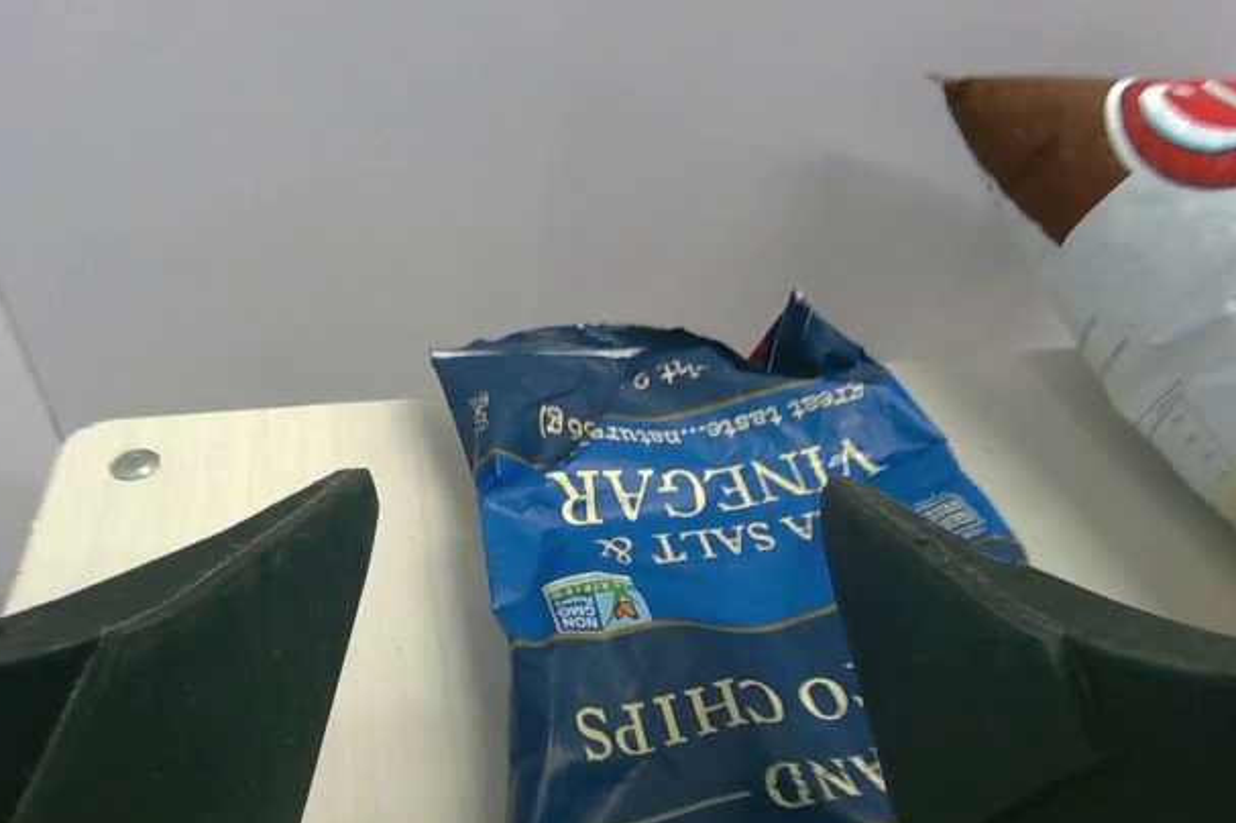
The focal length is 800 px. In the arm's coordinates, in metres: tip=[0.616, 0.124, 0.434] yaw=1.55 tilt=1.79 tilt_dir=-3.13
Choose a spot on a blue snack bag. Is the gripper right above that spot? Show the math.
Blue snack bag: at (652, 465)
Going straight down, the gripper lands at: (577, 607)
Error right in the picture ≈ 0.018 m
Error up in the picture ≈ 0.046 m
Picture right, in the arm's axes = (cos(yaw), sin(yaw)) = (cos(1.55), sin(1.55)) = (0.021, 1.000)
Picture up, in the arm's axes = (-sin(yaw), cos(yaw)) = (-1.000, 0.021)
Move = error right * picture right + error up * picture up = 0.018 * (0.021, 1.000) + 0.046 * (-1.000, 0.021) = (-0.046, 0.019) m
Target = tip + move = (0.616, 0.124) + (-0.046, 0.019) = (0.570, 0.143) m
Distance to move = sqrt((-0.046)^2 + 0.019^2) = 0.050 m
Lined up (within 0.02 m)? 0.050 >= 0.02, so no
